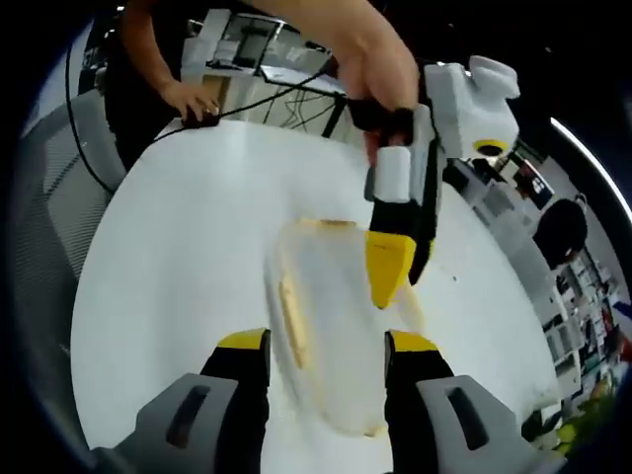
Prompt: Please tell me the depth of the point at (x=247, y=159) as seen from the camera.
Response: 352mm, roughly.

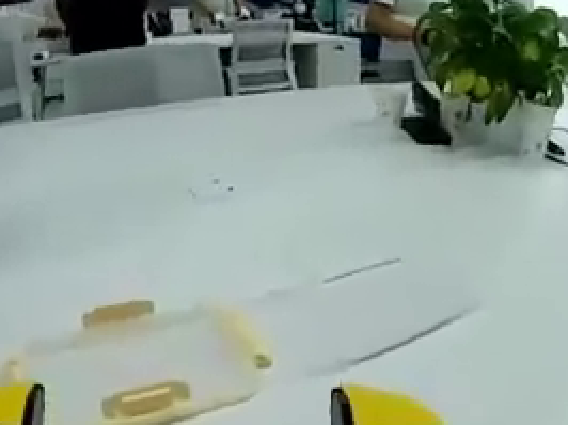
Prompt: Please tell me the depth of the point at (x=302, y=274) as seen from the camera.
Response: 457mm, roughly.

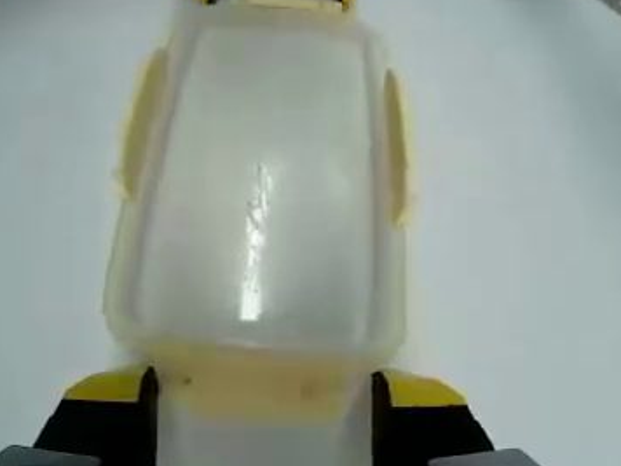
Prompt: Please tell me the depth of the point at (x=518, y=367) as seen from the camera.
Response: 142mm, roughly.

